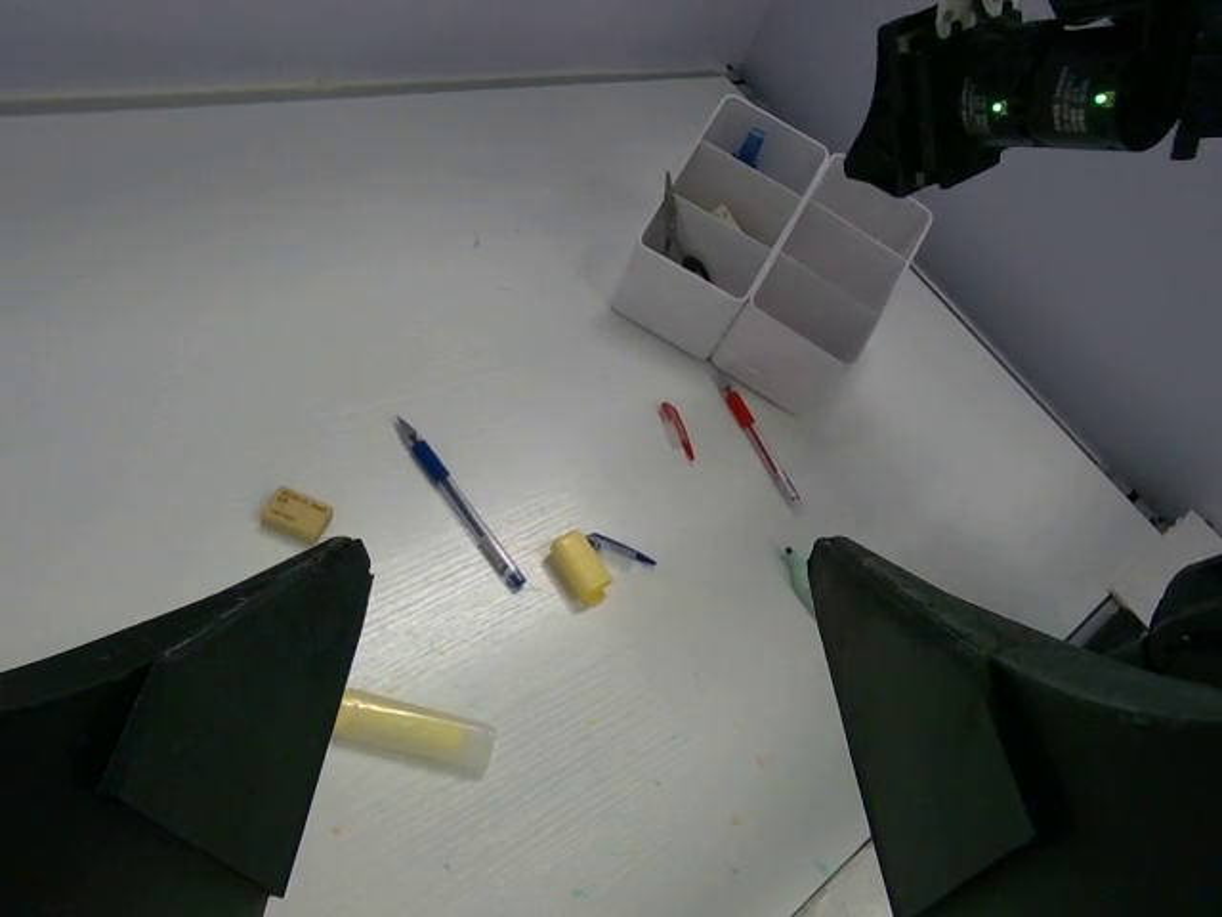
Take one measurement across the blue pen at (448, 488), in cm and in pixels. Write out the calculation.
Actual size: about 13.5 cm
Edges: (398, 419), (520, 588)
Size in pixels = sqrt((520 - 398)^2 + (588 - 419)^2) = 208 px
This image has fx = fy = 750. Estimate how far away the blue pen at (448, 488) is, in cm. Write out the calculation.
Distance from the camera = focal length * actual size / size in pixels = 750 * 13.5 / 208 = 48.7 cm
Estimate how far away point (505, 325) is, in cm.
55.6
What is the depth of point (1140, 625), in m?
0.608
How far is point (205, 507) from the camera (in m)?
0.407
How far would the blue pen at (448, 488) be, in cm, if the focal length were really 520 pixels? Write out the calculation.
Distance from the camera = focal length * actual size / size in pixels = 520 * 13.5 / 208 = 33.8 cm
